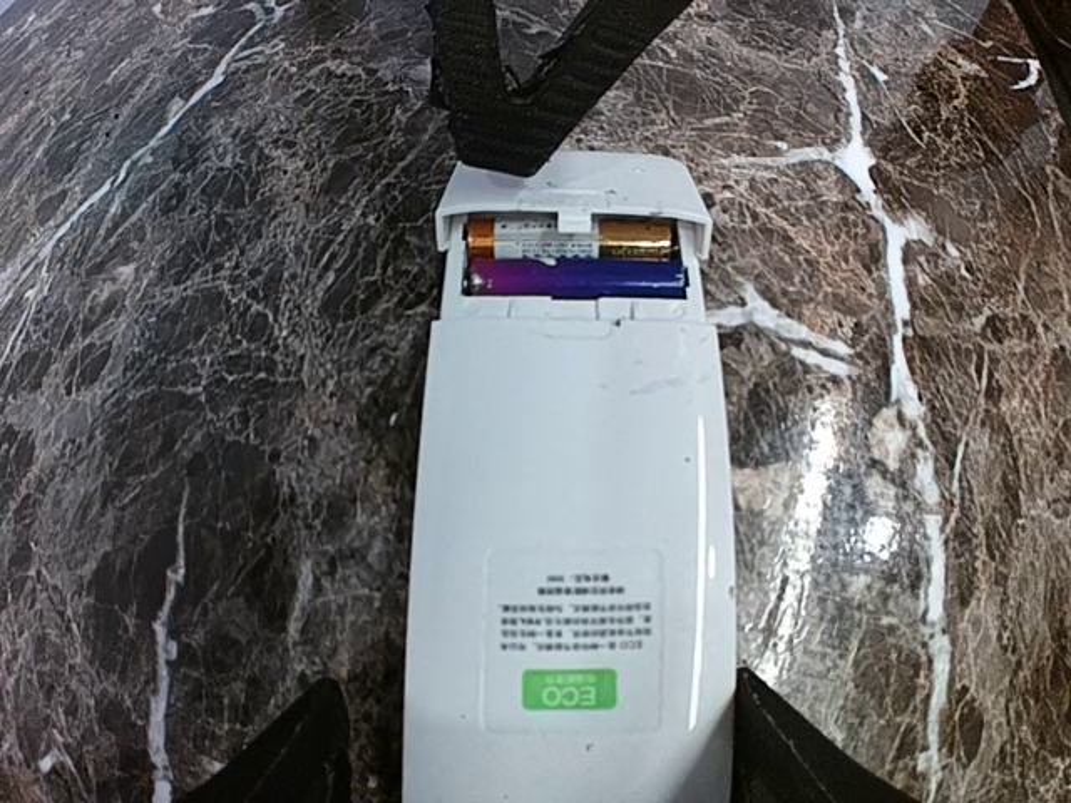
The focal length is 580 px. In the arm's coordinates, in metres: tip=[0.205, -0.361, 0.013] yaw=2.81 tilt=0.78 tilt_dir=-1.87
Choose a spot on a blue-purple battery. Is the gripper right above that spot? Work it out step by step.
Blue-purple battery: at (581, 280)
Where the gripper would land: (535, 708)
Offset right in the picture: about 0.011 m
Offset up in the picture: about 0.079 m
Picture right, in the arm's axes = (cos(yaw), sin(yaw)) = (cos(2.81), sin(2.81)) = (-0.946, 0.326)
Picture up, in the arm's axes = (-sin(yaw), cos(yaw)) = (-0.326, -0.946)
Move = offset right * picture right + offset up * picture up = 0.011 * (-0.946, 0.326) + 0.079 * (-0.326, -0.946) = (-0.036, -0.071) m
Goal = tip + move = (0.205, -0.361) + (-0.036, -0.071) = (0.169, -0.432) m
Length of the move = sqrt((-0.036)^2 + (-0.071)^2) = 0.080 m
Lined up (within 0.02 m)? 0.080 >= 0.02, so no
